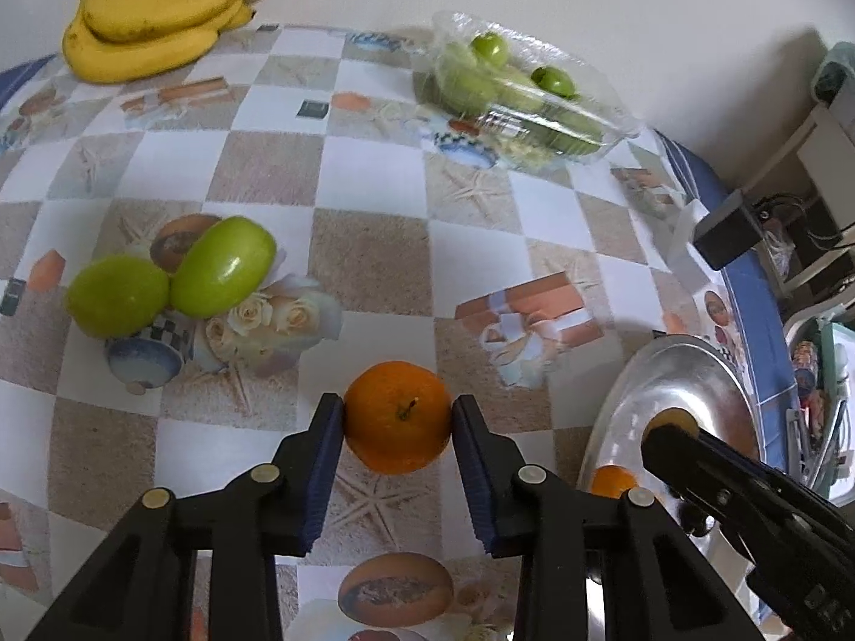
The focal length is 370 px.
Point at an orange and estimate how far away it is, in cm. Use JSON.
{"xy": [398, 405], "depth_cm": 11.2}
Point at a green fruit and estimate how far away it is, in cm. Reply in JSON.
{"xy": [230, 260], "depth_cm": 14.6}
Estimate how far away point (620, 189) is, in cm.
28.7
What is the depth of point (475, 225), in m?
0.220
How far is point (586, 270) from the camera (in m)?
0.230
